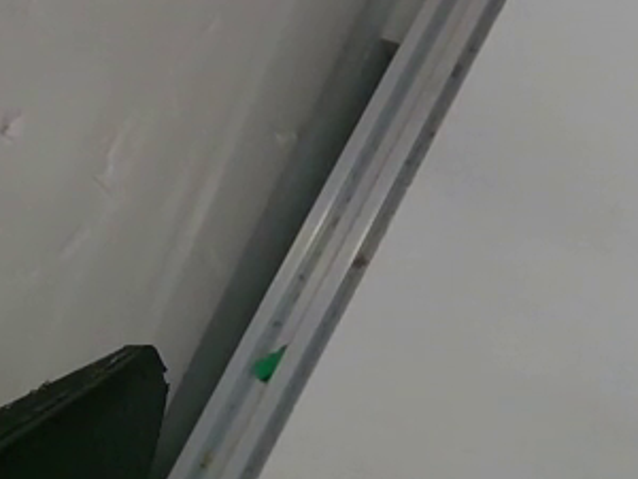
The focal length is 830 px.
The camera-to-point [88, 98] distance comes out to 35.2 cm.
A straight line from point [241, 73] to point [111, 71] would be 9.8 cm long.
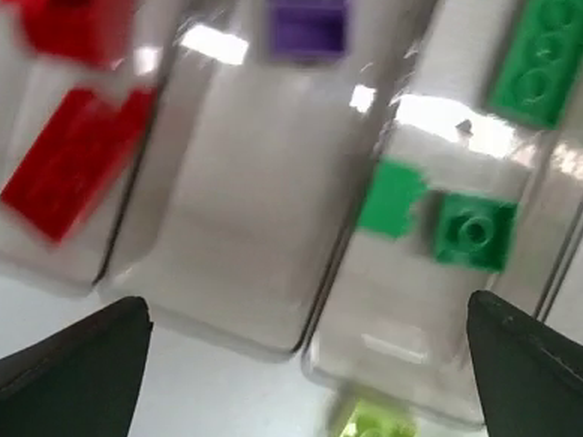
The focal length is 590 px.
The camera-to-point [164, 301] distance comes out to 28.3 cm.
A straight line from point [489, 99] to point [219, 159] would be 12.5 cm long.
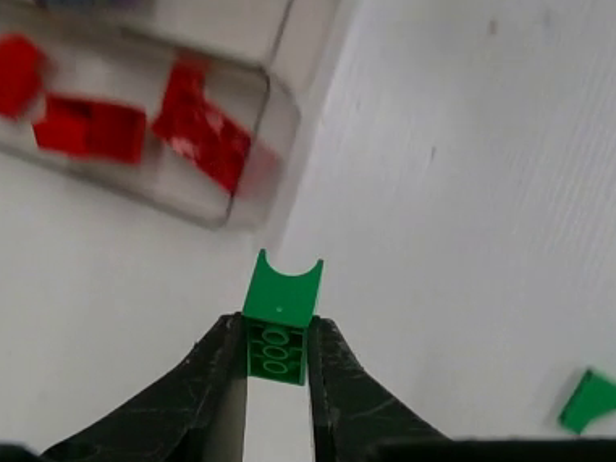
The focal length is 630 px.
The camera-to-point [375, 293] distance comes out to 34.0 cm.
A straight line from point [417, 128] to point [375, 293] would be 9.0 cm long.
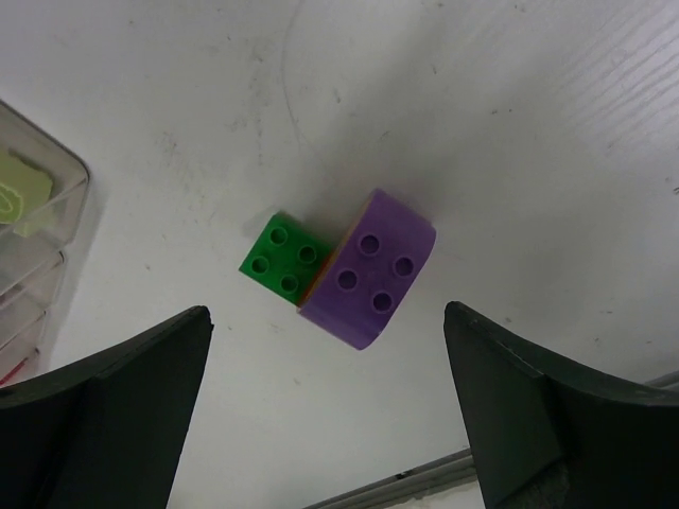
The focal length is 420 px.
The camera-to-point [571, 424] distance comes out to 6.7 cm.
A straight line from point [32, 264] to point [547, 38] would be 32.4 cm long.
